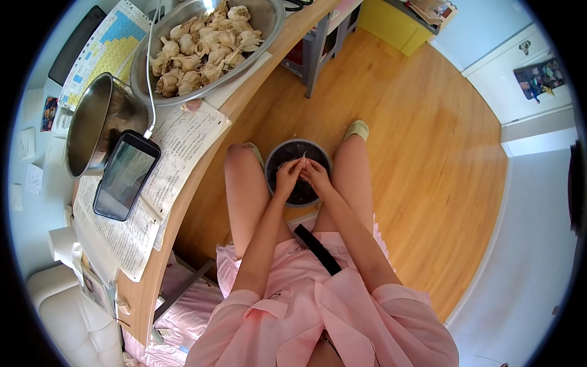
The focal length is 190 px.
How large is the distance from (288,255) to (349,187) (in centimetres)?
24.8

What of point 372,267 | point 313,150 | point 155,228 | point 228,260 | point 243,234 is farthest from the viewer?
point 313,150

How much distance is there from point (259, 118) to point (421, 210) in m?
1.152

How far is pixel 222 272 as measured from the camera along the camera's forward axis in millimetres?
580

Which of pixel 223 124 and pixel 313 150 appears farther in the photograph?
pixel 313 150

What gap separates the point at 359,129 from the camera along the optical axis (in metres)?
0.965

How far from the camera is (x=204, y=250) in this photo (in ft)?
3.229

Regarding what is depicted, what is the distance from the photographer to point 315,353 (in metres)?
0.187

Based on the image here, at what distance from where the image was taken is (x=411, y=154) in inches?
39.90

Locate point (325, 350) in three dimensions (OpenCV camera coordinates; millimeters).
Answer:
(43, 241, 196)

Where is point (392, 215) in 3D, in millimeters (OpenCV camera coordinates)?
(570, 170, 1011)

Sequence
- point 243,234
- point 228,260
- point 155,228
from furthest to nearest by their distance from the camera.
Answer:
point 228,260 > point 243,234 > point 155,228

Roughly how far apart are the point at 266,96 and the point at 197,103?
2.786ft

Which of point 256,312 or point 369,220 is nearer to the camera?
point 256,312

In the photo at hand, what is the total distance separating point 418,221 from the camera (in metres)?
1.006

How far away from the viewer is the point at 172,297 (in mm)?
539

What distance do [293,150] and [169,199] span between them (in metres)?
0.561

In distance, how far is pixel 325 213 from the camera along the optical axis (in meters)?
0.525

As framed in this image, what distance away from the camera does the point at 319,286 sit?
0.291 m

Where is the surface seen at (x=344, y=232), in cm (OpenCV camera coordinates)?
(11.3, 10.6, 42.4)

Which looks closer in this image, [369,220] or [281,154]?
[369,220]

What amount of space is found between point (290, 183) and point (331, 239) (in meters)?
0.190

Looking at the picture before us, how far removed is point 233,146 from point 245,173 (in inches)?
3.81
